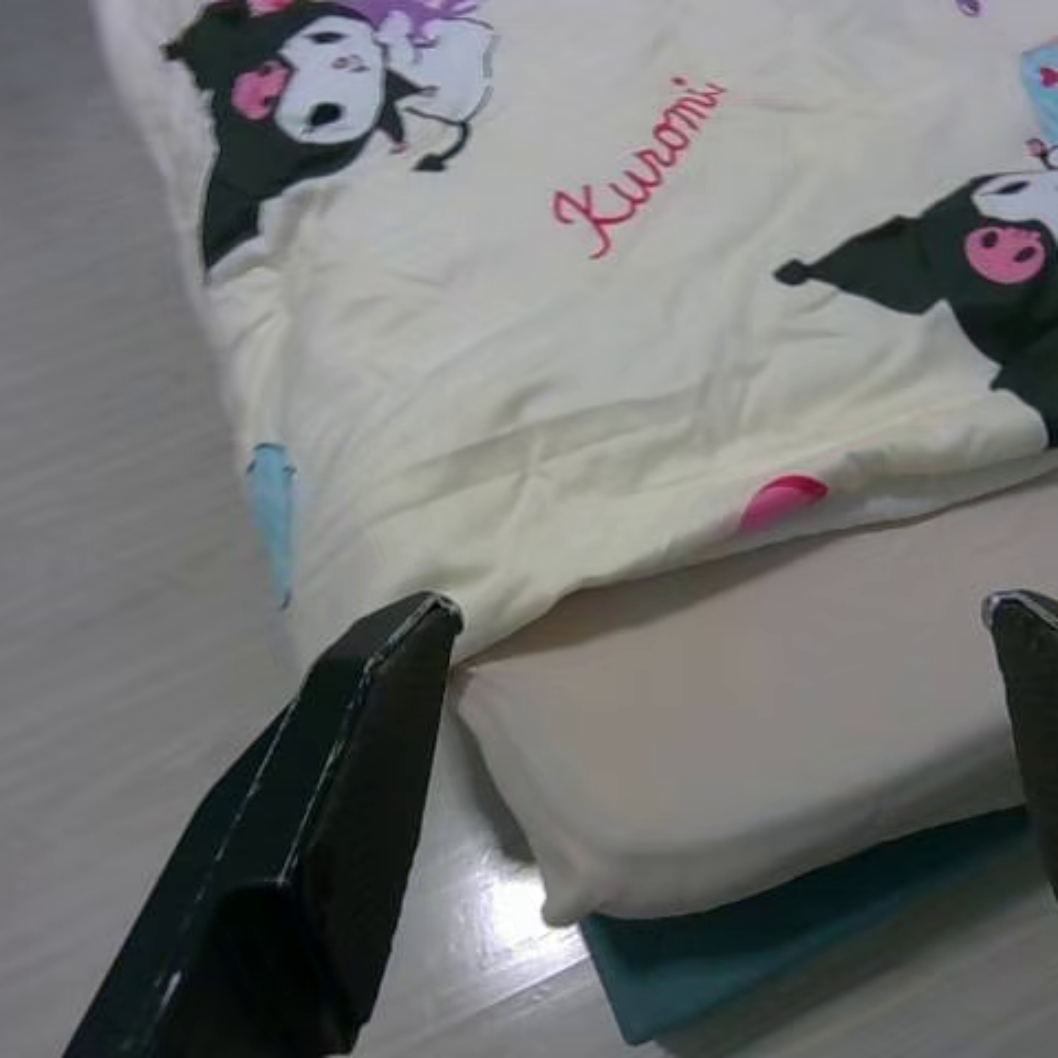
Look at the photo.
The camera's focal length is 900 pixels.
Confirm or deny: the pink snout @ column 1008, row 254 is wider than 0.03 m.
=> Yes.
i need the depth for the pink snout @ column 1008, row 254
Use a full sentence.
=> The distance between the camera and the pink snout @ column 1008, row 254 comes out to 0.461 m.
